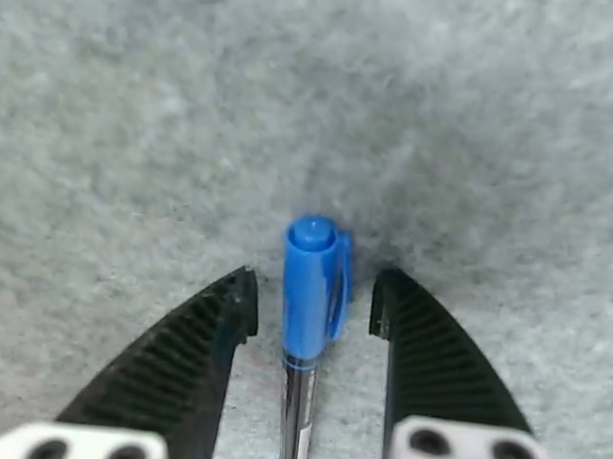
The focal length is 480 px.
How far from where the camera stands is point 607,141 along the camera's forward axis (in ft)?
0.30

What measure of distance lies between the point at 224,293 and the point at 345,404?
0.07 m

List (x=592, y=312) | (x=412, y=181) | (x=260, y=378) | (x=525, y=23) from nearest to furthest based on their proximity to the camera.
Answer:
1. (x=525, y=23)
2. (x=412, y=181)
3. (x=592, y=312)
4. (x=260, y=378)

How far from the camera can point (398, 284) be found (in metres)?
0.11

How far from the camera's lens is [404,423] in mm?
79

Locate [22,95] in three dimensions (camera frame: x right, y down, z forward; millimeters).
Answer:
(-54, -26, 90)

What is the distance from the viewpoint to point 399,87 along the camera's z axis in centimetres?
8.6

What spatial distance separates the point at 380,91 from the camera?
0.284 ft

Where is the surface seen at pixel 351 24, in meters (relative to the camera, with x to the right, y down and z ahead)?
(0.007, -0.034, 0.079)

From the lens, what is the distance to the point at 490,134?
0.09 meters

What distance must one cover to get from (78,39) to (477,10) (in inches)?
2.65

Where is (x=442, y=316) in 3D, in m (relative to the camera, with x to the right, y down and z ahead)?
(0.029, 0.018, 0.104)

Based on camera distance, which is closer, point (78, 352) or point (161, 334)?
point (161, 334)

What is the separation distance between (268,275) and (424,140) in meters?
0.05

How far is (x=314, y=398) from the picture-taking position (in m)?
0.15

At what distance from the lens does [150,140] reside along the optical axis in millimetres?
95

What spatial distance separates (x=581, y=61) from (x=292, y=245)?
0.205 ft

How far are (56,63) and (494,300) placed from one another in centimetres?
10.8

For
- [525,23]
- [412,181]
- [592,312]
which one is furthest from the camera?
[592,312]

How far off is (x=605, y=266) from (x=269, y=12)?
0.09 metres

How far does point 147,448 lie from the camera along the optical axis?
0.241 ft

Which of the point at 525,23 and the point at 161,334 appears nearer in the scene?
the point at 525,23

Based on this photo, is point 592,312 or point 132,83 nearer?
point 132,83
